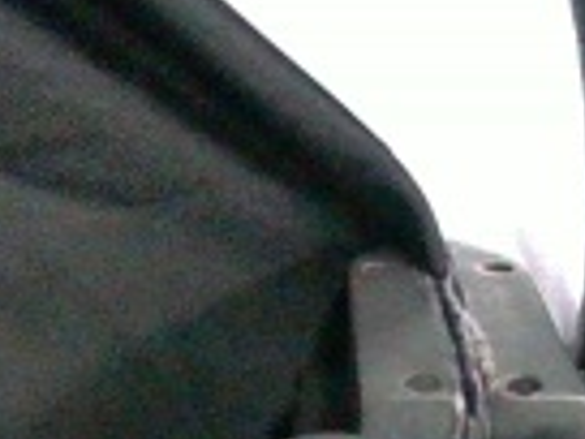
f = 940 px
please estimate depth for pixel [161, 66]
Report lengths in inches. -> 4.5 in
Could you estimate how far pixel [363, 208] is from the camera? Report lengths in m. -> 0.138 m
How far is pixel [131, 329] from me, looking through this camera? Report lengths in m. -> 0.120 m
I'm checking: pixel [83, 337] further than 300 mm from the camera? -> No
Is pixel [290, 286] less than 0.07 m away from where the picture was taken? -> No
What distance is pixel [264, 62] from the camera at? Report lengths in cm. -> 11.7 cm
